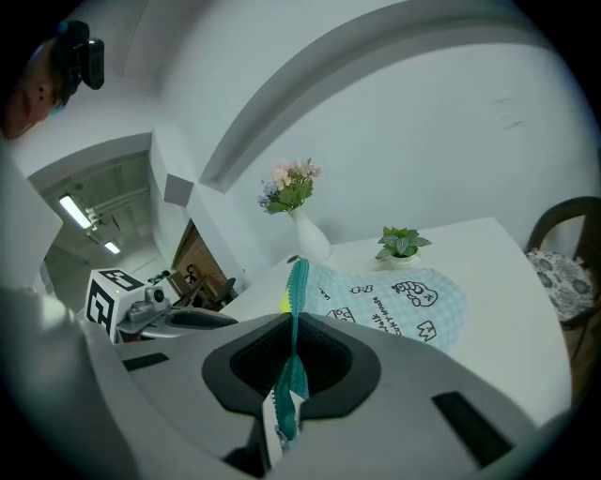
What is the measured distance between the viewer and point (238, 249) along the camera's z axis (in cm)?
95.9

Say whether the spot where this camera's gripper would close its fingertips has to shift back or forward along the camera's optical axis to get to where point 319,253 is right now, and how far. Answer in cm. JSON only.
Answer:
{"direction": "forward", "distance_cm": 35.6}

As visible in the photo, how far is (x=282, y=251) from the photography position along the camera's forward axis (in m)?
0.931

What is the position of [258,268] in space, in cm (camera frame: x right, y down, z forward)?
(-27.9, 19.2, 102.9)

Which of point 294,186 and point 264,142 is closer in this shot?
point 294,186

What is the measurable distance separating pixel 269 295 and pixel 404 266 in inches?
15.04

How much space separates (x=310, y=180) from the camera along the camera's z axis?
0.416 m

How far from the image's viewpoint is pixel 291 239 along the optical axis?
0.845 m

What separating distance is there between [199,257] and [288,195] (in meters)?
2.081

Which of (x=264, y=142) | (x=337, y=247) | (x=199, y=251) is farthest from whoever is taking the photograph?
(x=199, y=251)

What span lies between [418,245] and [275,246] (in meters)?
0.819

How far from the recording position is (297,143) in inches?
22.58

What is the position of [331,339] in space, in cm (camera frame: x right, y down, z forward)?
(2.0, 5.5, 7.0)

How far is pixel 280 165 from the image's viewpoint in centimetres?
35.7

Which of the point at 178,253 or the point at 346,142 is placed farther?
the point at 178,253

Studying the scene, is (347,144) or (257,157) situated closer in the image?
(347,144)

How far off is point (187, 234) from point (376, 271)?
217.8cm

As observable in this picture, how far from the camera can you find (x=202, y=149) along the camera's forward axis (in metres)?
0.678

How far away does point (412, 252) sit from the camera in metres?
0.204

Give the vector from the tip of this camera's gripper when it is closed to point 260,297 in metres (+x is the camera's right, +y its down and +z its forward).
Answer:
(-0.113, 0.133, 0.349)

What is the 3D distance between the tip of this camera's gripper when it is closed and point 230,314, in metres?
0.446

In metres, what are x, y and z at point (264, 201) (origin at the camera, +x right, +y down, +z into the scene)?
(-0.088, -0.116, 0.380)

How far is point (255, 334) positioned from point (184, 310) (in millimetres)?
159

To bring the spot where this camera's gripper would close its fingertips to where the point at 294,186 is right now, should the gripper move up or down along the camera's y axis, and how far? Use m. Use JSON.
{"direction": "up", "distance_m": 0.211}

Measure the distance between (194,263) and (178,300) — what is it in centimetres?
131.4

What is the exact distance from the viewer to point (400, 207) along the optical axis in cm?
49.4

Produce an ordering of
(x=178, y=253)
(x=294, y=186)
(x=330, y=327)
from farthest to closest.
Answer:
1. (x=178, y=253)
2. (x=294, y=186)
3. (x=330, y=327)
